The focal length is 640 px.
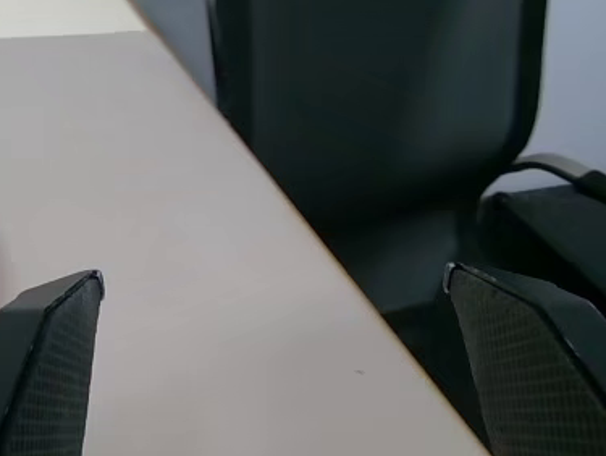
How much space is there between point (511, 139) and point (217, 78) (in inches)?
16.74

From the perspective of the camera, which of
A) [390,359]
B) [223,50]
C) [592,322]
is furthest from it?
[223,50]

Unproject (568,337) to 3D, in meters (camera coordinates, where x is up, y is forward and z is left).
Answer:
(-0.013, 0.079, -0.030)

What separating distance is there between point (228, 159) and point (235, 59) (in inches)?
12.05

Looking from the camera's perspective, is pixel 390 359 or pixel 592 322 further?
pixel 390 359

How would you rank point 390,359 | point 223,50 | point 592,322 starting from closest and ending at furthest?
point 592,322 → point 390,359 → point 223,50

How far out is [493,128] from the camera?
88.2 cm

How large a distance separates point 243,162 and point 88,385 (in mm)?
300

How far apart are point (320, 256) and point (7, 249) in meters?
0.153

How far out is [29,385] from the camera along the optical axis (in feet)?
0.216

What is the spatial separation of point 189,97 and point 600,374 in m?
0.403

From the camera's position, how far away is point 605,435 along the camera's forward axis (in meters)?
0.070

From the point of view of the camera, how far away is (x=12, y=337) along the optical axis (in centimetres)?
7.1

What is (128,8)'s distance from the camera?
0.582 meters

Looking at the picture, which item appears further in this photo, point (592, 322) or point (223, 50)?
point (223, 50)

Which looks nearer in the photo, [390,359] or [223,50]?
[390,359]

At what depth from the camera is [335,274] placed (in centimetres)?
31.3

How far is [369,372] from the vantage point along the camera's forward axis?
0.260 meters

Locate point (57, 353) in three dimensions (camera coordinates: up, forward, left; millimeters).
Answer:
(-16, 76, 30)

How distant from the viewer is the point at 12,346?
70 millimetres

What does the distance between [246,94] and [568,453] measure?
0.638 metres

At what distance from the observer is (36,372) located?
2.68 inches

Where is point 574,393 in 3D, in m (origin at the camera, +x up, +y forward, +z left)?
(-0.018, 0.075, -0.029)
